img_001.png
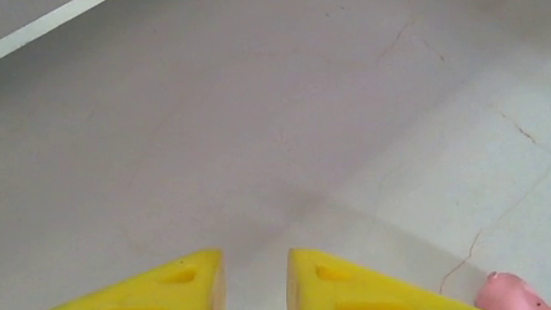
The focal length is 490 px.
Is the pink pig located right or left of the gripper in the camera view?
right
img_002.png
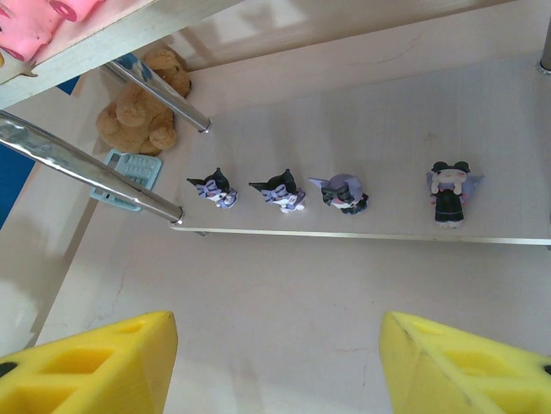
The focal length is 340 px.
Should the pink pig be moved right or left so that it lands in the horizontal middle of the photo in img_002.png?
right
